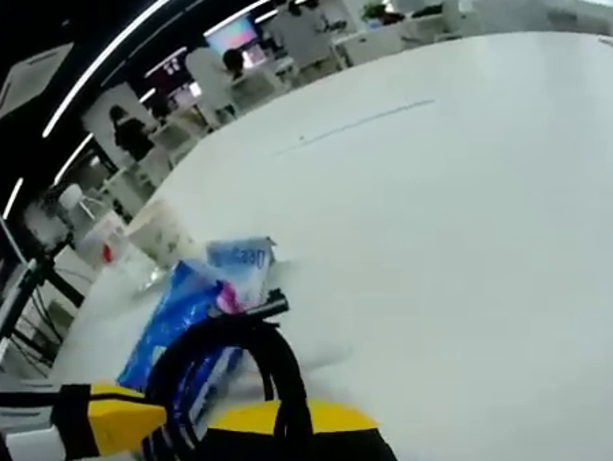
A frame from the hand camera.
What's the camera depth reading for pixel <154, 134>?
Around 265 cm.
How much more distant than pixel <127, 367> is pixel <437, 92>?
Just about 23 cm.
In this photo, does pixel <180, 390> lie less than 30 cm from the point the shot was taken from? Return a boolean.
true
